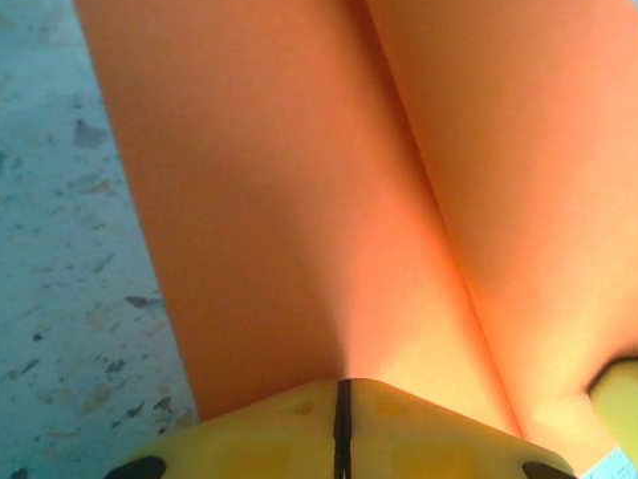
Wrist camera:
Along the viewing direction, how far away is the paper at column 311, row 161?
0.070 metres.
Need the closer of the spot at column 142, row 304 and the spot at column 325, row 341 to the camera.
The spot at column 142, row 304.
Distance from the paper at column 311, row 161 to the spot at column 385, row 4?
0.022 metres.
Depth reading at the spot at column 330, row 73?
0.066 metres.
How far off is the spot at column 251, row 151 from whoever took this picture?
0.064 metres.
